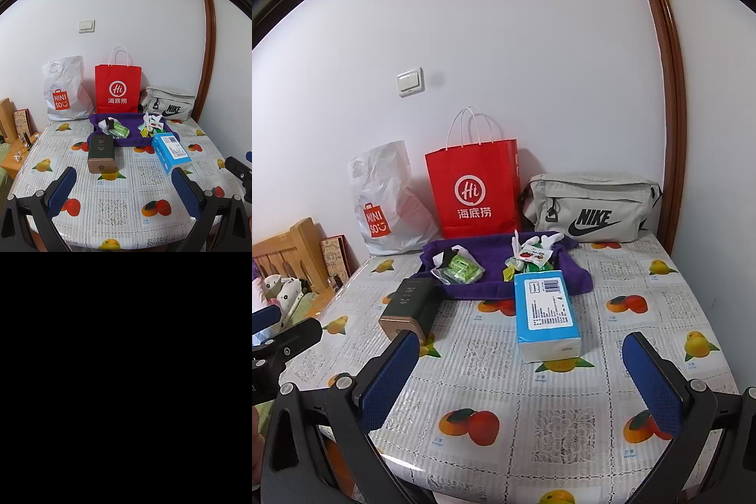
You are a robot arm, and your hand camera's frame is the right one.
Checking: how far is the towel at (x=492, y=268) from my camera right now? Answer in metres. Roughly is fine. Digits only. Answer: 0.56
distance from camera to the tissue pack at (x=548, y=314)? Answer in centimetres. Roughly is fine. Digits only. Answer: 34
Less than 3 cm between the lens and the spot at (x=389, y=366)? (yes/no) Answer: No
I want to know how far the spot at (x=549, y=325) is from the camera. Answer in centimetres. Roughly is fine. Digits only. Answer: 32
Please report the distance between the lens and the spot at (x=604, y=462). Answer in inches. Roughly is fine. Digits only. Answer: 7
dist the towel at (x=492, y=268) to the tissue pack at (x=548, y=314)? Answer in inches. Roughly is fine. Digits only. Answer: 10
